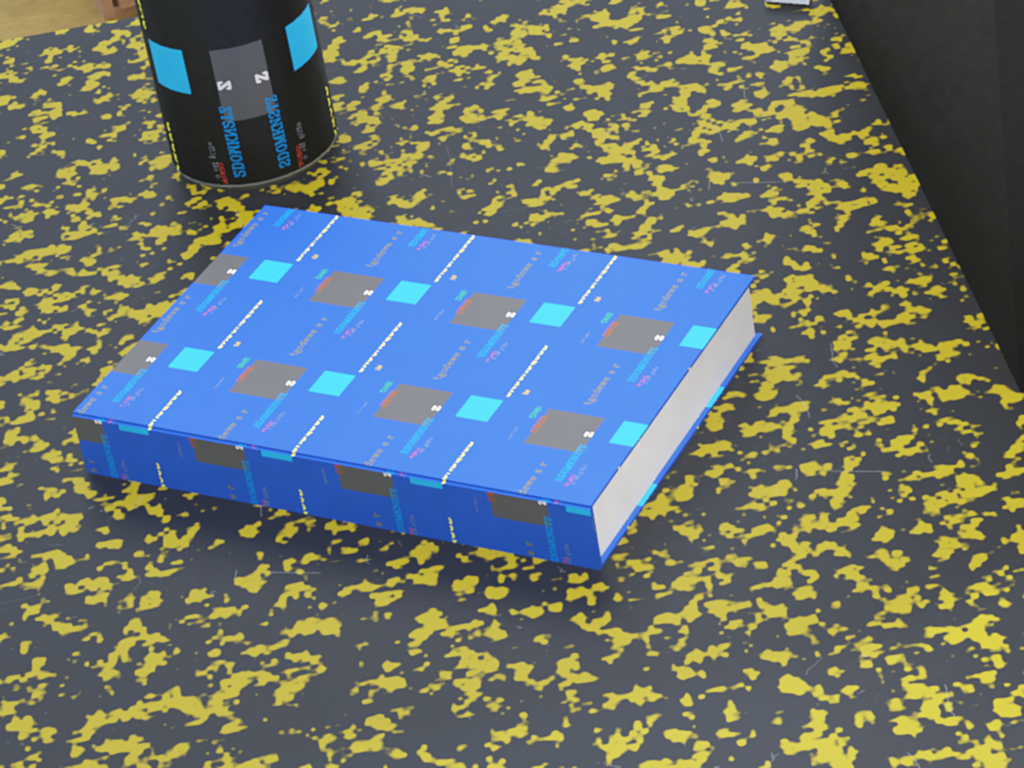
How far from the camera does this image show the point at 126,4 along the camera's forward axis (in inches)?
119.72

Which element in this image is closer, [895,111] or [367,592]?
[367,592]

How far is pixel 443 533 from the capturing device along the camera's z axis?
42.19 inches

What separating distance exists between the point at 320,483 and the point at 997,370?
23.0 cm

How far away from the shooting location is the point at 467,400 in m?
1.093

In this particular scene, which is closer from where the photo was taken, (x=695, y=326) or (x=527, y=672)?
(x=527, y=672)

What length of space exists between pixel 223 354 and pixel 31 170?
211 millimetres

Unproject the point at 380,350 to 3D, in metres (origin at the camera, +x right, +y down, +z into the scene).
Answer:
(-0.045, -0.011, 1.124)

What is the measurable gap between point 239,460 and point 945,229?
0.269m

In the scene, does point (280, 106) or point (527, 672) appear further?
point (280, 106)

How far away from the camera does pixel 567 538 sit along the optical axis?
1047mm

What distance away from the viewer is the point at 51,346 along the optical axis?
1203mm

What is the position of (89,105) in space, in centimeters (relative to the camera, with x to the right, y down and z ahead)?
(-17.3, -11.4, 134.8)

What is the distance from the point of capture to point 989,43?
3.378ft

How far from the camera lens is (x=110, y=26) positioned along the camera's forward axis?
1403mm

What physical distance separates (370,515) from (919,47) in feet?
0.845

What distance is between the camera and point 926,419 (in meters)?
1.090
